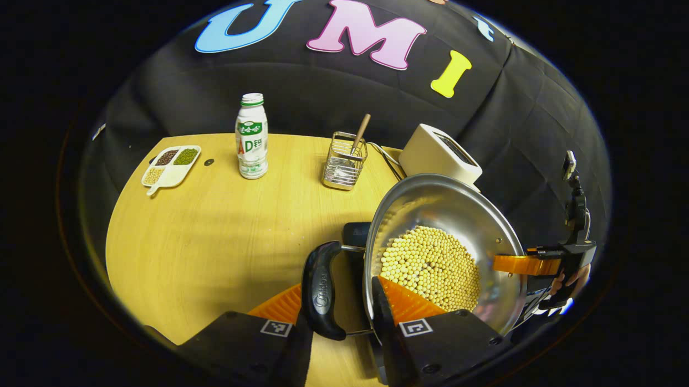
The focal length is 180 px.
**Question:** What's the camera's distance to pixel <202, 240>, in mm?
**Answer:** The camera is separated from pixel <202, 240> by 223 millimetres.

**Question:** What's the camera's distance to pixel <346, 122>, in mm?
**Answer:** The camera is separated from pixel <346, 122> by 605 millimetres.

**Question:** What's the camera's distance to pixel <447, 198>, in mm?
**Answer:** The camera is separated from pixel <447, 198> by 227 millimetres.

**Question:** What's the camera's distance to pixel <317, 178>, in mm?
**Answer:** The camera is separated from pixel <317, 178> by 410 millimetres.

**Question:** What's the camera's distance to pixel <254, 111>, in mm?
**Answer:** The camera is separated from pixel <254, 111> by 250 millimetres.

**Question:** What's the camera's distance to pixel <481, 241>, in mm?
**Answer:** The camera is separated from pixel <481, 241> by 231 millimetres.

